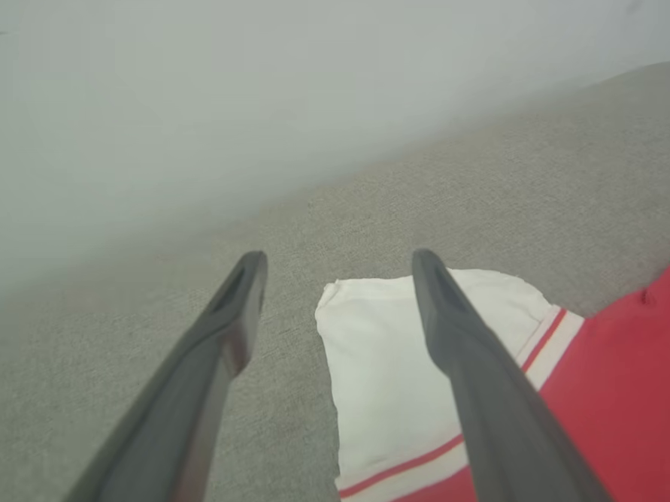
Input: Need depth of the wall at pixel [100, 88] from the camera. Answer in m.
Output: Roughly 0.349 metres.
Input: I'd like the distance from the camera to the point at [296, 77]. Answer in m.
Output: It's about 0.415 metres away.
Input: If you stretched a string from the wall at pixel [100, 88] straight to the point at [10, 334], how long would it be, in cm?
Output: 22.9 centimetres or so.
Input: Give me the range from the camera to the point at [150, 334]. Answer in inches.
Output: 10.6 inches from the camera.
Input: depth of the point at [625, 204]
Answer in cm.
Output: That's 28.1 centimetres.
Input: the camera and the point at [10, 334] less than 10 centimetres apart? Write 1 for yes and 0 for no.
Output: 0
